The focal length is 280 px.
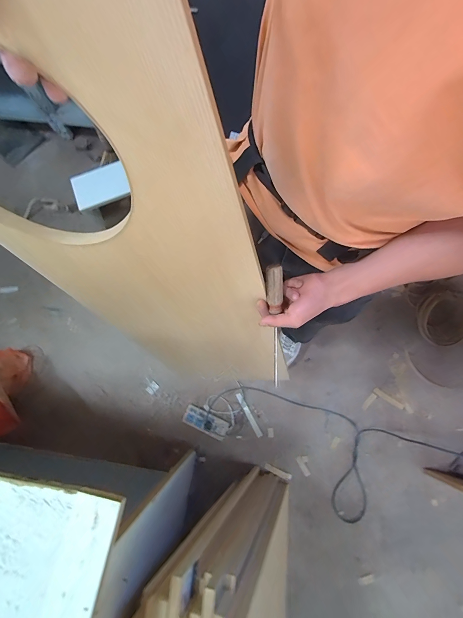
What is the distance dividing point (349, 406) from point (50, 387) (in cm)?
134.0

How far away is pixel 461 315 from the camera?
1.338m

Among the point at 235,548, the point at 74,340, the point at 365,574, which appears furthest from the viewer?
the point at 74,340

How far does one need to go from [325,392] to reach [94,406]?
1045mm

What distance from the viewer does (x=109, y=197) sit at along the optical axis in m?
1.297

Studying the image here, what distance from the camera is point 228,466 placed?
1150mm

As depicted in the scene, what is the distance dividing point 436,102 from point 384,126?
4.0cm

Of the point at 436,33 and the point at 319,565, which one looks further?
the point at 319,565

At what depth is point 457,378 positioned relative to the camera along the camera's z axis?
1299 millimetres

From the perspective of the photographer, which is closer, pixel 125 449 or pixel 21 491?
pixel 21 491

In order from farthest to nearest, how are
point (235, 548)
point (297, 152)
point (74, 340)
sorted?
point (74, 340) → point (235, 548) → point (297, 152)

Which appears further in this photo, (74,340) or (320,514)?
(74,340)

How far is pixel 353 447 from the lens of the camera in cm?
117.1

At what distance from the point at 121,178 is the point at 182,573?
141.0cm

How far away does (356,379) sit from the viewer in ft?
4.202

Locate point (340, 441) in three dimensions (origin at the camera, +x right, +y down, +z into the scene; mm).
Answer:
(464, 564, 1191)

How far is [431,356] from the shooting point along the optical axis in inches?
51.87

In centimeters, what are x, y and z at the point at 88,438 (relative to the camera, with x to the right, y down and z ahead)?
(-59.5, 54.0, 116.3)

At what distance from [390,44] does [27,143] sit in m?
2.236

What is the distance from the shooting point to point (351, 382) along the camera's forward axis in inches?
50.19

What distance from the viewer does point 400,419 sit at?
1.214 meters

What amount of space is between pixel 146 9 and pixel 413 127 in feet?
0.648

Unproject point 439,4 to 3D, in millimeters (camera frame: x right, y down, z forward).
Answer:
(105, -153, 140)
